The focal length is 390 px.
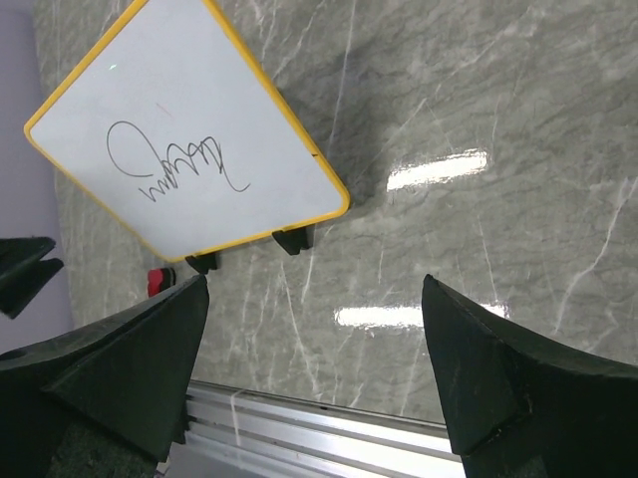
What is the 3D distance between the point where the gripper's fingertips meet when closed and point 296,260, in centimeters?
25.5

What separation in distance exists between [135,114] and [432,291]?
0.309 metres

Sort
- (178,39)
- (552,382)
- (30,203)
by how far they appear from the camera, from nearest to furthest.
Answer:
(552,382) → (178,39) → (30,203)

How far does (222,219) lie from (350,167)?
0.464 ft

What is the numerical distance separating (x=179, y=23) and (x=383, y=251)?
231mm

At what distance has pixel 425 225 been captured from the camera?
0.318m

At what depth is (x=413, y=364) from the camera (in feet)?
1.098

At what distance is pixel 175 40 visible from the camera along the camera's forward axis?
0.890ft

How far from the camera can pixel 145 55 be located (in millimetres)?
288

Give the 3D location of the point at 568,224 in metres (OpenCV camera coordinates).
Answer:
(0.161, -0.008, 0.259)

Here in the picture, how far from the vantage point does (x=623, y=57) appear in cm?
23.5

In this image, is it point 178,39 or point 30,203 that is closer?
point 178,39

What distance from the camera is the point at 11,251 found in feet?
1.341

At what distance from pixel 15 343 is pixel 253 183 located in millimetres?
671

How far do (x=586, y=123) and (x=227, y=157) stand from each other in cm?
26.5

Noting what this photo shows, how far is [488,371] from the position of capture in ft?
0.278

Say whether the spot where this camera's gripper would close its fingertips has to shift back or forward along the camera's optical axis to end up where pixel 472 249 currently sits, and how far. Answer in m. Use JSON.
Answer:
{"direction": "forward", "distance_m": 0.148}

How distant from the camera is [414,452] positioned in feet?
1.113

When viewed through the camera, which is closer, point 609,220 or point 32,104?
point 609,220

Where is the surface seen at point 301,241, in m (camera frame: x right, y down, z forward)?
(-0.025, 0.004, 0.384)

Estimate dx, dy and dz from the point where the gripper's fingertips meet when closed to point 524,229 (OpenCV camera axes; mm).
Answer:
(145, -24, 126)

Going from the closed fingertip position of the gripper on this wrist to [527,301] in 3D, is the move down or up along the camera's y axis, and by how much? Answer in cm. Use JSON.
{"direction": "down", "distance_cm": 2.7}

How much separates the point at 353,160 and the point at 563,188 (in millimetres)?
168

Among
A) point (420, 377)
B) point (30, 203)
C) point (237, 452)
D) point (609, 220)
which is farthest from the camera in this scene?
point (30, 203)

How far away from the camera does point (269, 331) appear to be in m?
0.436

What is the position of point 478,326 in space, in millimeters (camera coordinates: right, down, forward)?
(37, 21, 94)

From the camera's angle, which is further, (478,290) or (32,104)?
(32,104)
